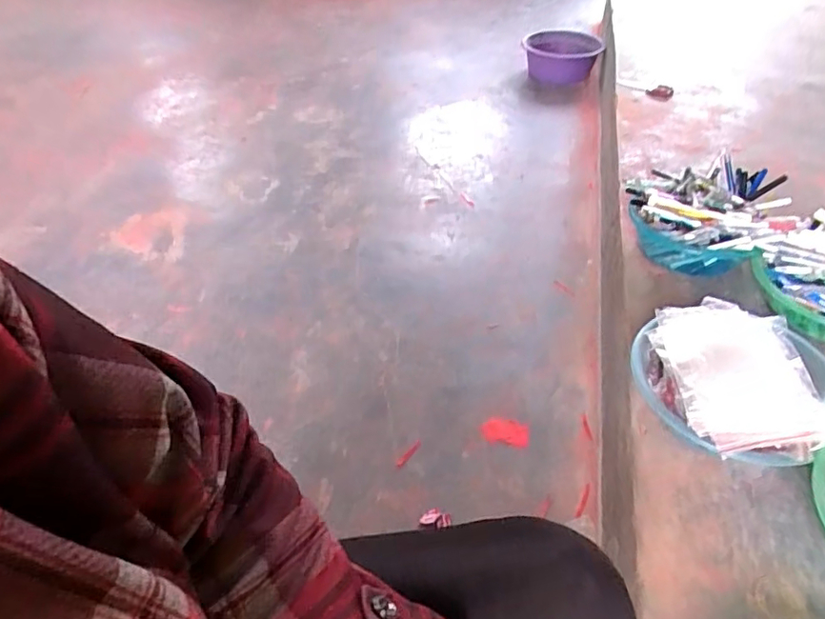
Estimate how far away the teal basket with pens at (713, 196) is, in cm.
91.5
